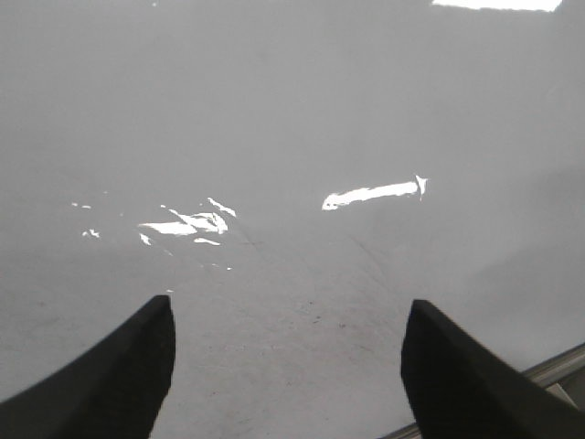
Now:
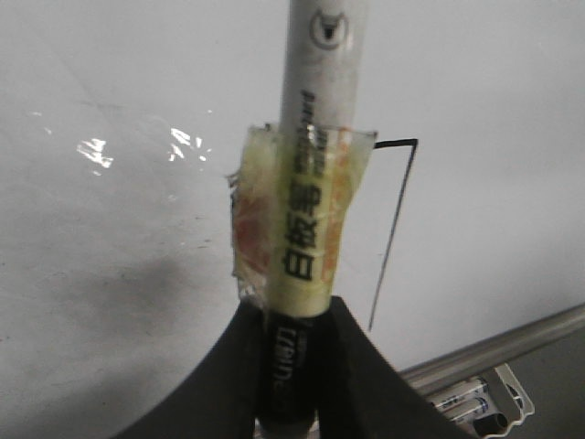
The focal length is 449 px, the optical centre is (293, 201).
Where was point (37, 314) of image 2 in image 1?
[230, 378]
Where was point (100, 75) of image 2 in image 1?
[253, 229]
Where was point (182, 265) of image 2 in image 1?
[306, 337]
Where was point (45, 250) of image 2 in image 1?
[231, 337]
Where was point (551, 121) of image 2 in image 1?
[551, 192]
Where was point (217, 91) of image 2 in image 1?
[315, 223]
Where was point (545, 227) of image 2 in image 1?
[563, 273]
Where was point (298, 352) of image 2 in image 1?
moved
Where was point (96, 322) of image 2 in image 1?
[261, 380]
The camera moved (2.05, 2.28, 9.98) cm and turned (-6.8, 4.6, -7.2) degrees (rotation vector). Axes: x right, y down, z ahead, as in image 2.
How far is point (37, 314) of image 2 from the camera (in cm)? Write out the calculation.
In image 1: (230, 378)
Lens distortion: small
With the camera's turn undone = (230, 378) rotated by (6.8, -4.6, 7.2) degrees = (178, 310)
Disparity in x = 178 − 37 = 141 px
Pixels from centre = 178 − 293 = -115 px
Depth = (focal length × move right − pixels from centre × move ahead) / disparity = (449 × 2.05 − (-115) × 9.98) / 141 = (920.45 − (-1147.7)) / 141 = 2068.15 / 141 = 14.7 cm
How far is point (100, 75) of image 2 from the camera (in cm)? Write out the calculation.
In image 1: (253, 229)
Lens distortion: small
With the camera's turn undone = (253, 229) rotated by (6.8, -4.6, 7.2) degrees = (216, 168)
Disparity in x = 216 − 100 = 116 px
Pixels from centre = 216 − 293 = -77 px
Depth = (focal length × move right − pixels from centre × move ahead) / disparity = (449 × 2.05 − (-77) × 9.98) / 116 = (920.45 − (-768.46)) / 116 = 1688.91 / 116 = 14.6 cm
